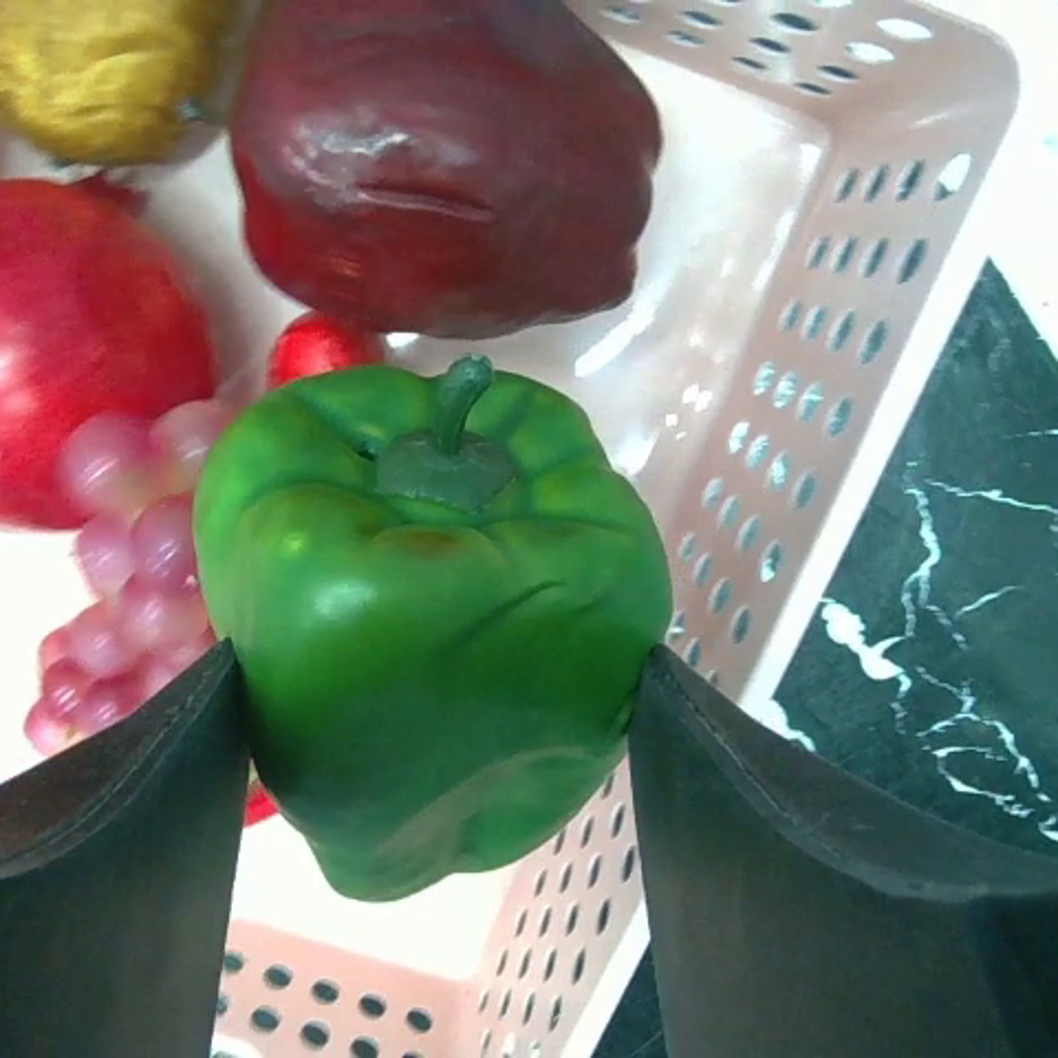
To pick up the green pepper seen at (430, 556), how wide is it across? Give it in cm.
5.9
Camera distance of the green pepper seen at (430, 556)? Give it in cm.
11.7
